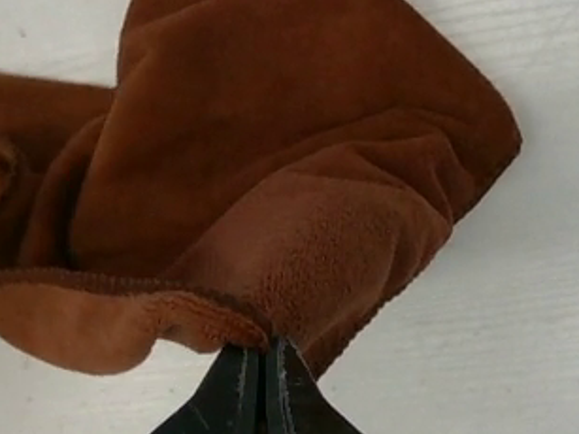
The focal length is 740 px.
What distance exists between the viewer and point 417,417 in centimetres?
31.8

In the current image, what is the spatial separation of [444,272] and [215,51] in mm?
128

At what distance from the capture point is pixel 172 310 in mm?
172

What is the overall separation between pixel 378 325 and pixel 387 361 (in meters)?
0.016

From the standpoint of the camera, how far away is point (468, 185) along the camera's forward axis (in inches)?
11.08

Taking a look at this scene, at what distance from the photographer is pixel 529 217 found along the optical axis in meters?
0.293

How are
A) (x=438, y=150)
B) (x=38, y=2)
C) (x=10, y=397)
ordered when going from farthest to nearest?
(x=10, y=397) > (x=38, y=2) > (x=438, y=150)

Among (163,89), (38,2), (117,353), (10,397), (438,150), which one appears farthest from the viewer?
(10,397)

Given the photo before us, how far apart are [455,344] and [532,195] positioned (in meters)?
0.069

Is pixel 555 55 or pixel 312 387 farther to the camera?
pixel 555 55

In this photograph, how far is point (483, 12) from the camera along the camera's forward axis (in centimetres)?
28.4

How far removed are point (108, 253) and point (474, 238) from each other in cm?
15.1

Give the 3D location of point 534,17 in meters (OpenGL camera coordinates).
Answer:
(0.090, 0.073, -0.280)

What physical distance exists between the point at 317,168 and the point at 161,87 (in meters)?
0.075

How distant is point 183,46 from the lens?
0.297m

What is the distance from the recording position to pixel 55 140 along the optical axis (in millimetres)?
328

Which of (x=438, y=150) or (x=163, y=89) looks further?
(x=163, y=89)

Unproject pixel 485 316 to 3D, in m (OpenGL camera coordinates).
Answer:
(0.080, -0.041, -0.303)

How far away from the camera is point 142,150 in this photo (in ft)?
0.997

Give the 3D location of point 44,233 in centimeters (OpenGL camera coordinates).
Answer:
(-10.5, -0.7, -31.5)

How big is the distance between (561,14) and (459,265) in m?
0.102

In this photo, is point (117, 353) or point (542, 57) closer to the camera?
point (117, 353)

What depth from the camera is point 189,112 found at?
11.86 inches
